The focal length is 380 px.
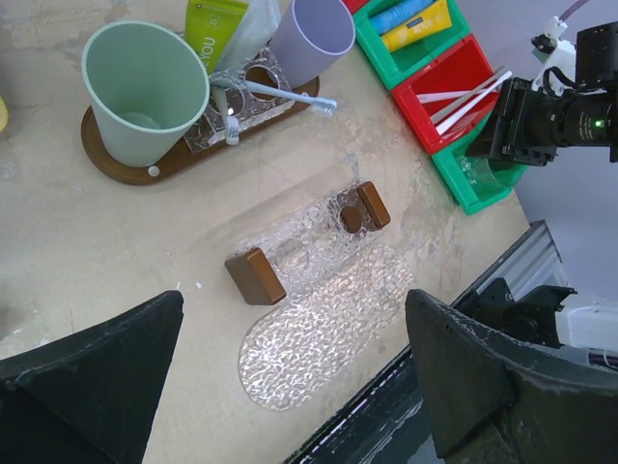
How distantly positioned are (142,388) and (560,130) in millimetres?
483

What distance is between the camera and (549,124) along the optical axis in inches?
17.01

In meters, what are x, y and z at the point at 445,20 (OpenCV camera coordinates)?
(0.217, -0.353, 0.613)

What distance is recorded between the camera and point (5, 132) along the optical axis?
354mm

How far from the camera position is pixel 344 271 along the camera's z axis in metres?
0.520

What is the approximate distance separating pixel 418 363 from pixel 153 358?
0.289ft

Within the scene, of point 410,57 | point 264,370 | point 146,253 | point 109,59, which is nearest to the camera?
point 109,59

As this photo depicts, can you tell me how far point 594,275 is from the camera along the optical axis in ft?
2.443

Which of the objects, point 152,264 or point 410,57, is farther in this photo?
point 410,57

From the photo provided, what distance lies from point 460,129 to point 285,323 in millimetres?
405

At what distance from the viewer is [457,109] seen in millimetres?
623

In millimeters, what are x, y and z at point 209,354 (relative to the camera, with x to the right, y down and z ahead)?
(-117, 132, 416)

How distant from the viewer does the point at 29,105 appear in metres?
0.366

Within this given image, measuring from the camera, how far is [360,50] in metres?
0.598

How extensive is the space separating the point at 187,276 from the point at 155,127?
6.48 inches

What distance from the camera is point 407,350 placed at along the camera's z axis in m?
0.555

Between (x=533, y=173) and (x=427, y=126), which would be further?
(x=533, y=173)
